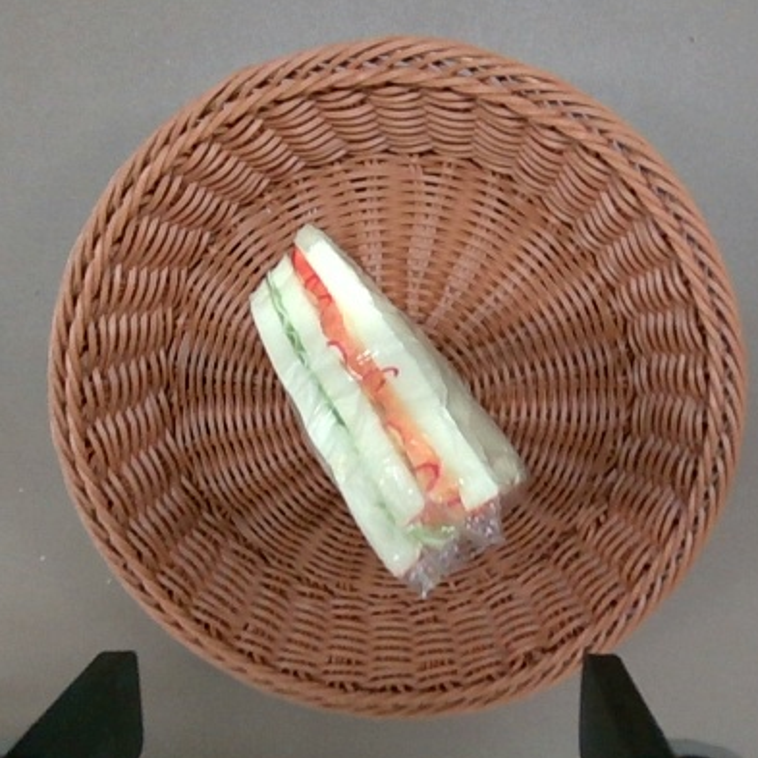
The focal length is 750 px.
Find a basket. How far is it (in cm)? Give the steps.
Pixel: (610, 299)
Edges: (65, 473), (730, 283)
Size in the image = sqrt((730 - 65)^2 + (473 - 283)^2) = 692 px
True size ≈ 28.8 cm
Distance = focal length * true size / size in the image = 750 * 28.8 / 692 = 31.2 cm
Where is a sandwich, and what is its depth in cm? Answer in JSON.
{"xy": [380, 406], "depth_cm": 26.7}
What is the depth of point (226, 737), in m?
0.422
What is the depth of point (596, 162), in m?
0.289
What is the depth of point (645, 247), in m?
0.305
